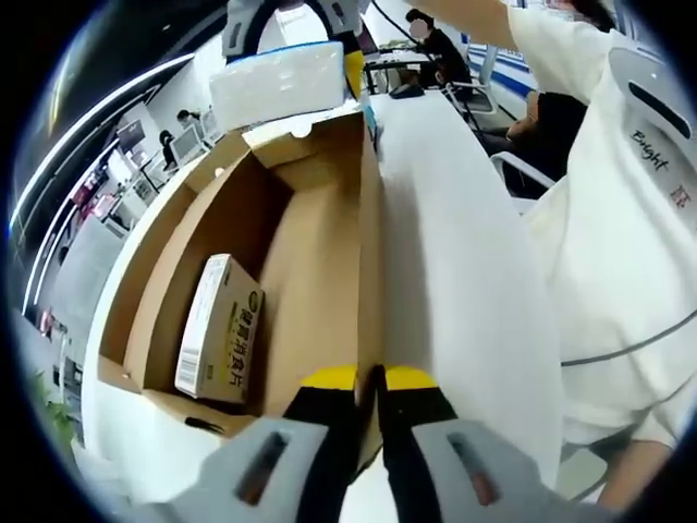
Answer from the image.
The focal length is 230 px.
Checking: how far is the small carton at [221, 328] from my camera right now?
15.1 cm
Checking: how far is the spot at pixel [212, 128] from my camera right now?
238.9 cm
Checking: how far is the spot at pixel [548, 305] from my camera right now?
15.1 cm
Checking: how far is the spot at pixel [439, 347] from my camera right now?
16.0 cm
Checking: how far is the shoe box at [316, 250] from my camera right now?
23.5 cm
Checking: how far is the spot at pixel [471, 222] from my camera right now?
21.9 cm
